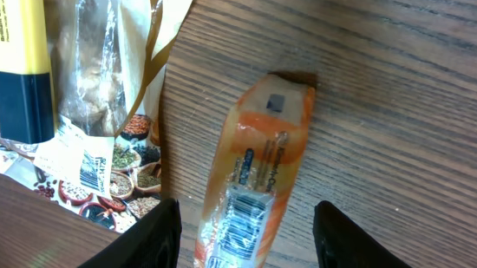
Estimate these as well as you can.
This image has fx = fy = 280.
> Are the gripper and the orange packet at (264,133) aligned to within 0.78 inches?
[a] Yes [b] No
[b] No
